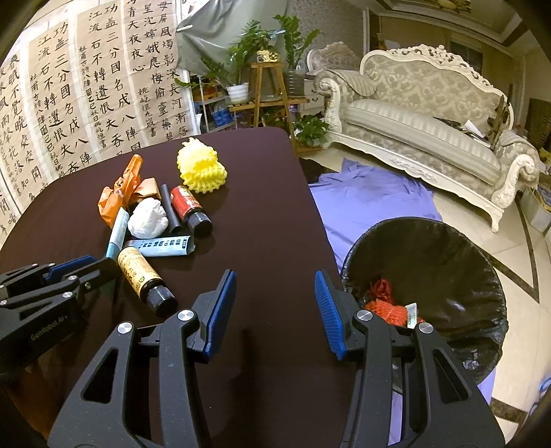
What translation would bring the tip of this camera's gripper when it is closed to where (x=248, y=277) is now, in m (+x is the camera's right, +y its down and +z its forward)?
(-0.022, 0.003, 0.023)

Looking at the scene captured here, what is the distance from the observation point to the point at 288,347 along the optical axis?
11.3cm

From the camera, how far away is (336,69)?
2529 millimetres

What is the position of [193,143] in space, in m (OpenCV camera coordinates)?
(-0.102, -0.098, 0.233)

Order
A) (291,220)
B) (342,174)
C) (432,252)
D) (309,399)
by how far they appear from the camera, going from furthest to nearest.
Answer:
(342,174), (432,252), (291,220), (309,399)

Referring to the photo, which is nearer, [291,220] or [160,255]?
[160,255]

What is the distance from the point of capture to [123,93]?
2.394 feet

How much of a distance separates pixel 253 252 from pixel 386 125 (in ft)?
4.857

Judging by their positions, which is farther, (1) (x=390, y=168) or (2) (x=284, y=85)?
(1) (x=390, y=168)

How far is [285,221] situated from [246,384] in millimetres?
138

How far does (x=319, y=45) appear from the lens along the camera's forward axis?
2371 millimetres

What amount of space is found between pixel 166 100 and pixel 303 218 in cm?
120.5

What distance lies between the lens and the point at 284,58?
1120 mm

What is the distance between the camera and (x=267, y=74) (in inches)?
48.29

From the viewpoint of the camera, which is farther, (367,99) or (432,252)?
(367,99)

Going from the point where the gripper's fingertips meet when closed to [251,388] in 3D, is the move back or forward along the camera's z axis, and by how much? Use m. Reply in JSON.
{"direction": "back", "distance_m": 0.035}

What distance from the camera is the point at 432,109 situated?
1287mm

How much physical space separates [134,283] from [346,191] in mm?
1278

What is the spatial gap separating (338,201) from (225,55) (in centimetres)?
118.6

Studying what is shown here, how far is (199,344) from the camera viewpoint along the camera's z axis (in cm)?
6.4

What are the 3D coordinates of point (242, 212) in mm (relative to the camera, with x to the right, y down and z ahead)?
(-33, -10, 206)

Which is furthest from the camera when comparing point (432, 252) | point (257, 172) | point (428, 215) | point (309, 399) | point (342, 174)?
point (342, 174)

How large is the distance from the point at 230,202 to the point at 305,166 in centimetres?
135.6

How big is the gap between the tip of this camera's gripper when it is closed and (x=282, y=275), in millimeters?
24

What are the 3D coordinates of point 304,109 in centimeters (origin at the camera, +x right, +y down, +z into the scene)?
(33.9, -139.2, 231.9)

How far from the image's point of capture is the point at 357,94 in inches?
55.27

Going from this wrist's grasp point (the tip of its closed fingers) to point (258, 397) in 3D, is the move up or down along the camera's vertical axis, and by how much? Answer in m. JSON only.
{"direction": "down", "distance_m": 0.062}
